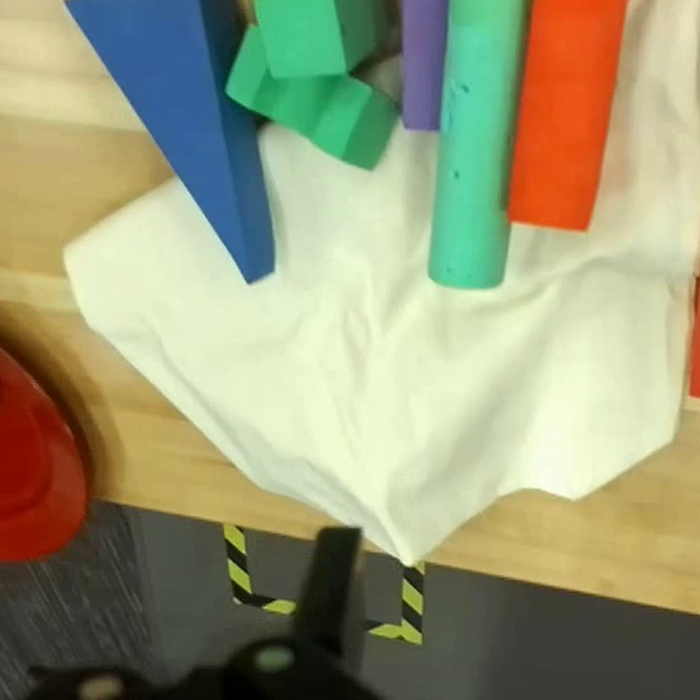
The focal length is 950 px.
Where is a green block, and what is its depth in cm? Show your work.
Location: (333, 110)
Edges: (236, 60), (388, 139)
Size in pixels = sqrt((388 - 236)**2 + (139 - 60)**2) = 171 px
Actual size ~ 8.1 cm
Distance = focal length * actual size / size in pixels = 950 * 8.1 / 171 = 45.0 cm
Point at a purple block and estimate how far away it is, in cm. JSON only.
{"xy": [419, 103], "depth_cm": 44.5}
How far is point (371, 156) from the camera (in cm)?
47.3
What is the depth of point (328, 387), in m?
0.56
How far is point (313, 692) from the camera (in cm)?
10.7
